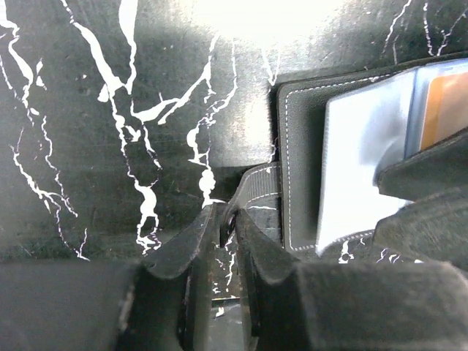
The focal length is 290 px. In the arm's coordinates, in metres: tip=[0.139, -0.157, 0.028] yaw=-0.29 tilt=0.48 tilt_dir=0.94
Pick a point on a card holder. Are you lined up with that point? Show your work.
Card holder: pixel (303, 99)
Where the gripper would land: (225, 214)
Gap right in the image ≈ 0.039 m
Gap up in the image ≈ 0.057 m
Image right, in the arm's axes = (cos(yaw), sin(yaw)) = (cos(-0.29), sin(-0.29)) = (0.958, -0.286)
Image up, in the arm's axes = (-sin(yaw), cos(yaw)) = (0.286, 0.958)
Move = gap right × image right + gap up × image up = 0.039 × (0.958, -0.286) + 0.057 × (0.286, 0.958) = (0.054, 0.043) m
Goal = tip + move = (0.139, -0.157) + (0.054, 0.043) = (0.193, -0.114) m
Distance to move = √(0.054² + 0.043²) = 0.069 m
Lined up (within 0.02 m)? 0.069 ≥ 0.02, so no
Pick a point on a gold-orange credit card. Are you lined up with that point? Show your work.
Gold-orange credit card: pixel (446, 117)
Where the gripper would land: (225, 214)
Gap right in the image ≈ 0.118 m
Gap up in the image ≈ 0.047 m
Image right, in the arm's axes = (cos(yaw), sin(yaw)) = (cos(-0.29), sin(-0.29)) = (0.958, -0.286)
Image up, in the arm's axes = (-sin(yaw), cos(yaw)) = (0.286, 0.958)
Move = gap right × image right + gap up × image up = 0.118 × (0.958, -0.286) + 0.047 × (0.286, 0.958) = (0.126, 0.011) m
Goal = tip + move = (0.139, -0.157) + (0.126, 0.011) = (0.265, -0.146) m
Distance to move = √(0.126² + 0.011²) = 0.126 m
Lined up (within 0.02 m)? 0.126 ≥ 0.02, so no
